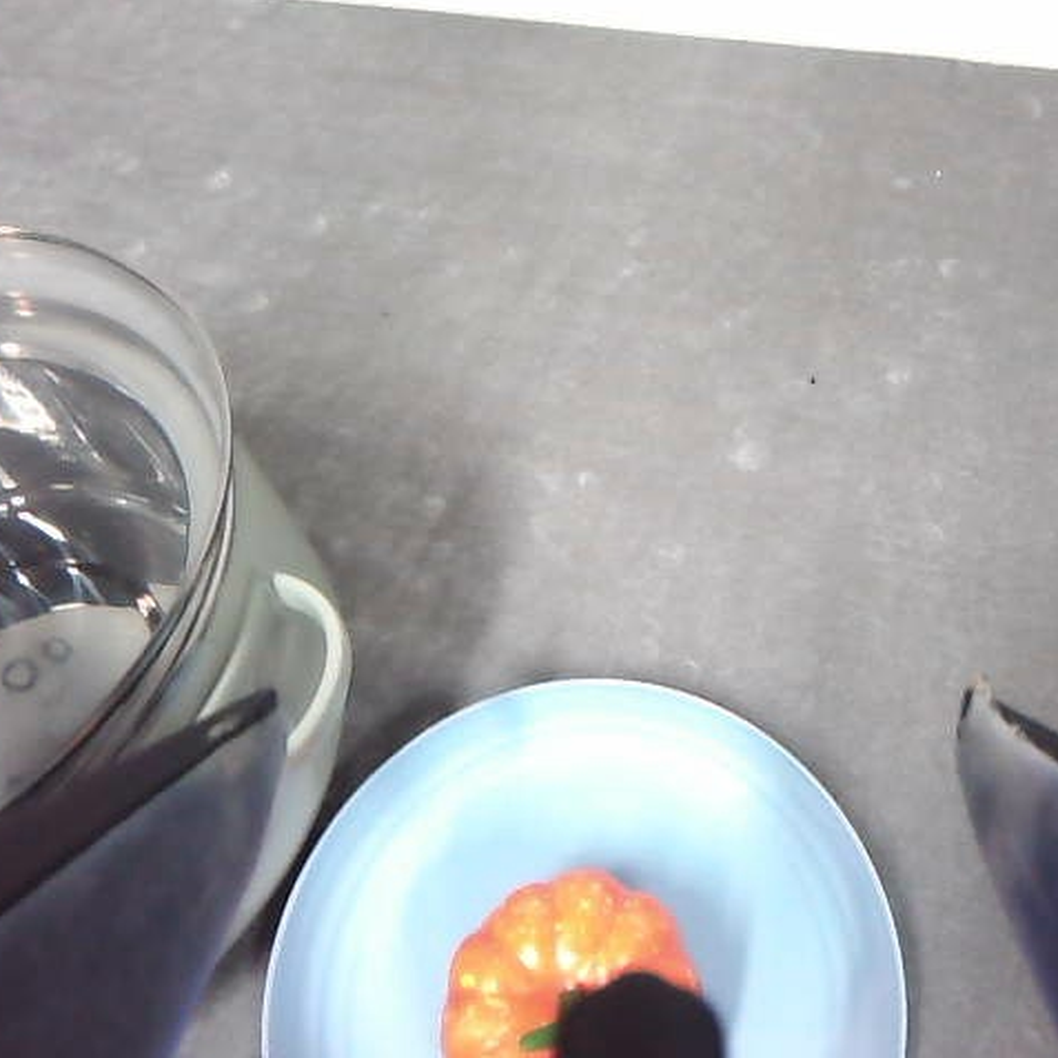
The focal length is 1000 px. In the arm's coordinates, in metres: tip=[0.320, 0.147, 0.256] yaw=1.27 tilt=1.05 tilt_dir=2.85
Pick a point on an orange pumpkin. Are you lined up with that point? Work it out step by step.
Orange pumpkin: at (568, 934)
Where the gripper would land if it went straight down: (631, 1028)
Gap right in the image ~ -0.018 m
Gap up in the image ~ 0.024 m
Image right, in the arm's axes = (cos(yaw), sin(yaw)) = (cos(1.27), sin(1.27)) = (0.296, 0.955)
Image up, in the arm's axes = (-sin(yaw), cos(yaw)) = (-0.955, 0.296)
Move = gap right * image right + gap up * image up = -0.018 * (0.296, 0.955) + 0.024 * (-0.955, 0.296) = (-0.028, -0.010) m
Goal = tip + move = (0.320, 0.147) + (-0.028, -0.010) = (0.292, 0.137) m
Distance to move = sqrt((-0.028)**2 + (-0.010)**2) = 0.030 m
Lined up (within 0.02 m)? 0.030 >= 0.02, so no
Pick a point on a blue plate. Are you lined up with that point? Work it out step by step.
Blue plate: at (642, 781)
Where the gripper would land if it went straight down: (631, 1028)
Gap right in the image ~ 0.004 m
Gap up in the image ~ 0.089 m
Image right, in the arm's axes = (cos(yaw), sin(yaw)) = (cos(1.27), sin(1.27)) = (0.296, 0.955)
Image up, in the arm's axes = (-sin(yaw), cos(yaw)) = (-0.955, 0.296)
Move = gap right * image right + gap up * image up = 0.004 * (0.296, 0.955) + 0.089 * (-0.955, 0.296) = (-0.084, 0.030) m
Goal = tip + move = (0.320, 0.147) + (-0.084, 0.030) = (0.236, 0.177) m
Distance to move = sqrt((-0.084)**2 + 0.030**2) = 0.089 m
Lined up (within 0.02 m)? 0.089 >= 0.02, so no
